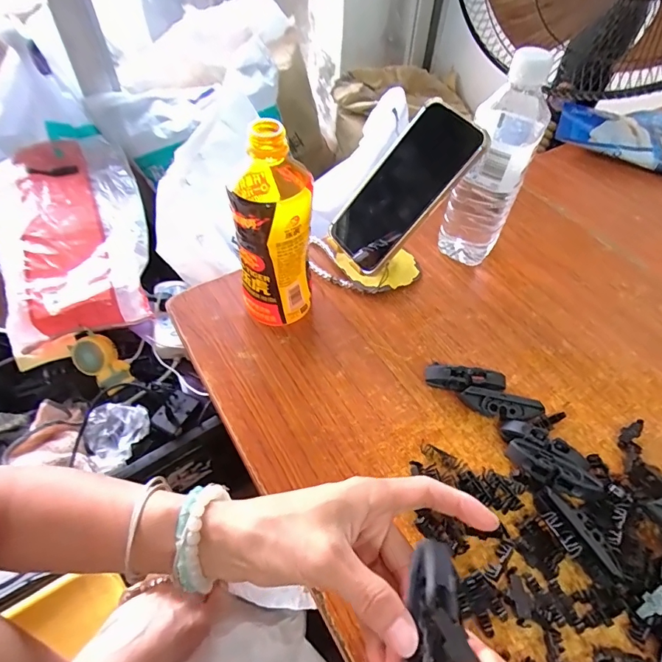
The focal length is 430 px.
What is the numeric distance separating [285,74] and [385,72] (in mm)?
283

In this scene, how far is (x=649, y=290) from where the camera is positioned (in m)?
0.497

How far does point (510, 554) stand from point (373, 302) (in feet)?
0.859

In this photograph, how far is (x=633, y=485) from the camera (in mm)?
346

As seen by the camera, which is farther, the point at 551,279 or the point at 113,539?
the point at 551,279

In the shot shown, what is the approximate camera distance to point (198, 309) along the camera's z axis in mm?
459

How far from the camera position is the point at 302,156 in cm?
136.5

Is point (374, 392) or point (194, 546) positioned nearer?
point (194, 546)

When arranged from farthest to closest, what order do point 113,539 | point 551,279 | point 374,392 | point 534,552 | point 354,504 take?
point 551,279 > point 374,392 > point 534,552 > point 113,539 > point 354,504

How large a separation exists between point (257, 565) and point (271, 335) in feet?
0.810

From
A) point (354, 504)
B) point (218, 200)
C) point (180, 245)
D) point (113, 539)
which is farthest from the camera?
point (218, 200)

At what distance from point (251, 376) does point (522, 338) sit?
27.8cm

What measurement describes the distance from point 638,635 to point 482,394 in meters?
0.189

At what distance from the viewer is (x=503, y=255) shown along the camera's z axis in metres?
0.521

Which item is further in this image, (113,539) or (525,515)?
(525,515)

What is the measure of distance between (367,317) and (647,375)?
0.281m

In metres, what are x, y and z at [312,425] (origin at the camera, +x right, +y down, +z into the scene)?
(-0.016, 0.083, 0.380)

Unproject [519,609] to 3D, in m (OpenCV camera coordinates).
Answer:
(0.126, 0.186, 0.291)

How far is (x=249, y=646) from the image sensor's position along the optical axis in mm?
495

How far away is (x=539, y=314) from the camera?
46.8cm

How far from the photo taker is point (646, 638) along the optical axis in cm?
29.0

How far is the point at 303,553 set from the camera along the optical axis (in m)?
0.214

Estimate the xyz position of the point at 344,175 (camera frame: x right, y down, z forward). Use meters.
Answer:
(0.021, -0.238, 0.665)
